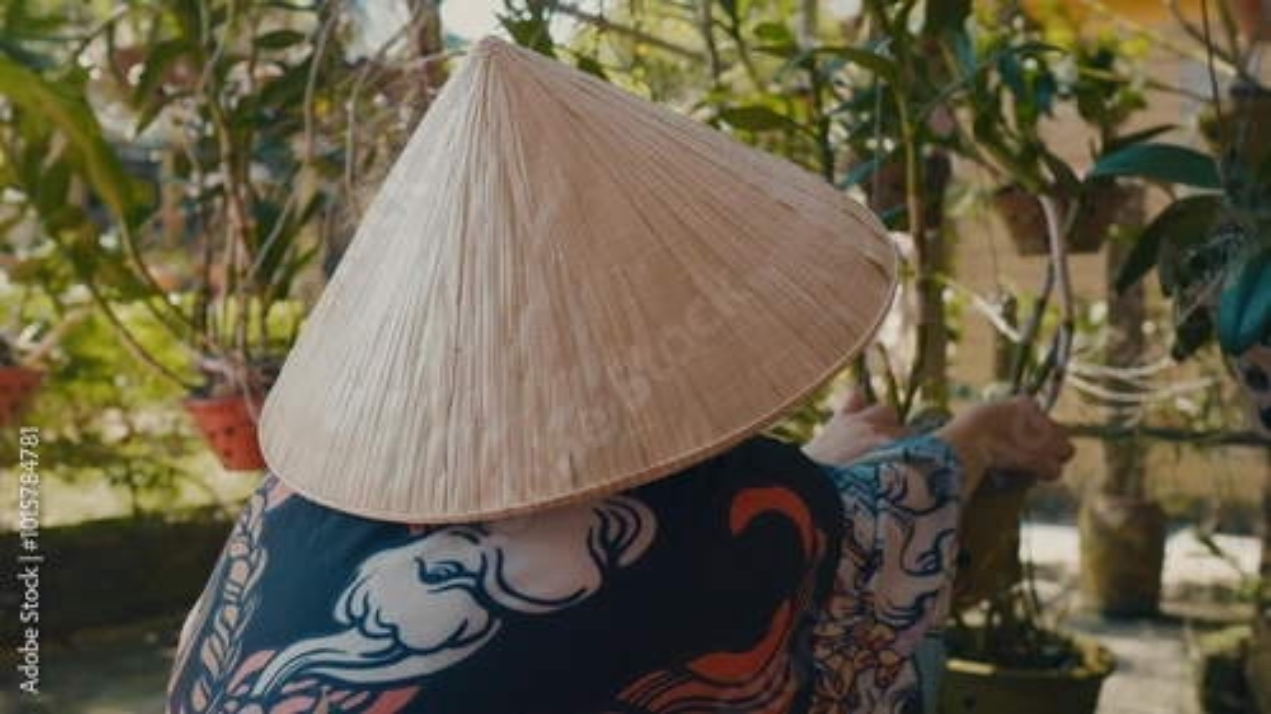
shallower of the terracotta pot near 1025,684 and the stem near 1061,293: The stem.
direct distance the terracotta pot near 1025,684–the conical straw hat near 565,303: 1.16 meters.
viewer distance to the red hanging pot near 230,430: 2.62 meters.
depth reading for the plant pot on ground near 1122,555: 4.13 meters.
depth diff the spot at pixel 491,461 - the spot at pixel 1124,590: -2.59 meters.
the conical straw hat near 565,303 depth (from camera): 1.59 meters.
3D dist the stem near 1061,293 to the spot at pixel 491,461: 0.80 meters.
